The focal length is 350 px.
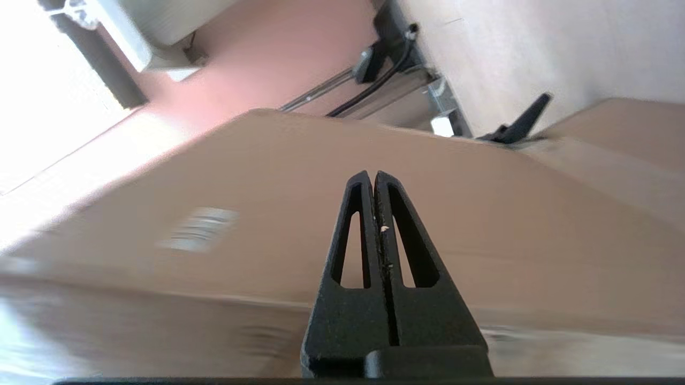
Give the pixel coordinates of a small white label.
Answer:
(199,228)

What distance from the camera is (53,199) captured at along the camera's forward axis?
5.703 feet

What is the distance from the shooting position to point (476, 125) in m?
1.075

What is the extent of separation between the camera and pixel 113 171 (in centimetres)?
170.4

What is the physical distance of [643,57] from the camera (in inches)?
13.54

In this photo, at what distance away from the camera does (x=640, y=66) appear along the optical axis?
0.351 metres

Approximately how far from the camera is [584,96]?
0.472 metres
